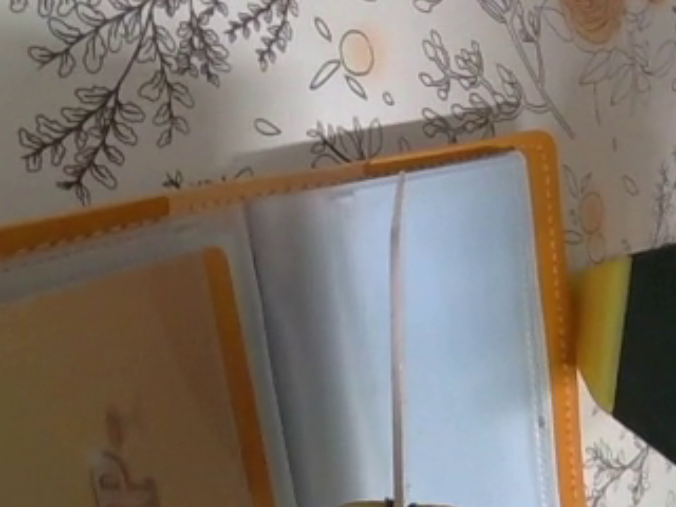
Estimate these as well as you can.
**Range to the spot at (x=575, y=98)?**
21.7 centimetres

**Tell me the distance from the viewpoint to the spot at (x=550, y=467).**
18.3 centimetres

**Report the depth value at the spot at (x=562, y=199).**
21.2 centimetres

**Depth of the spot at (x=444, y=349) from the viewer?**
15.8 centimetres

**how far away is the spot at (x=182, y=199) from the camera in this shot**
13.0 centimetres

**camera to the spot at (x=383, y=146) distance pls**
16.6 centimetres

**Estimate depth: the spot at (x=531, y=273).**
17.6 centimetres

